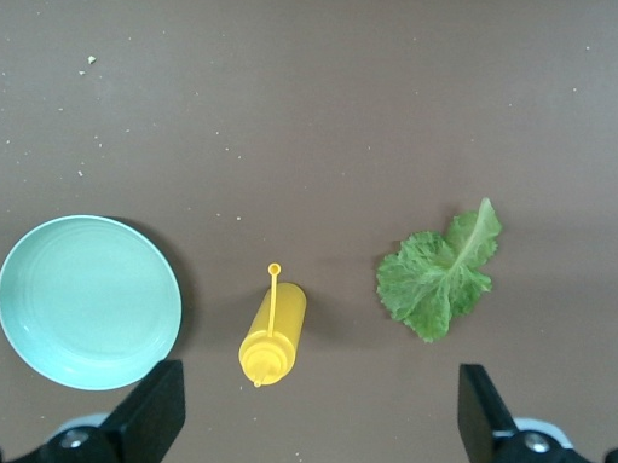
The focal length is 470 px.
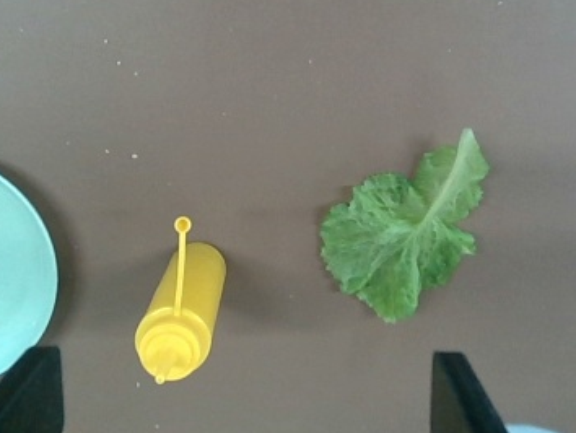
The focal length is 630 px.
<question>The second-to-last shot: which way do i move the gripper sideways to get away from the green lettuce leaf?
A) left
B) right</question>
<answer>A</answer>
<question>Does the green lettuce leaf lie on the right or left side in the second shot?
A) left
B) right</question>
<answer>B</answer>
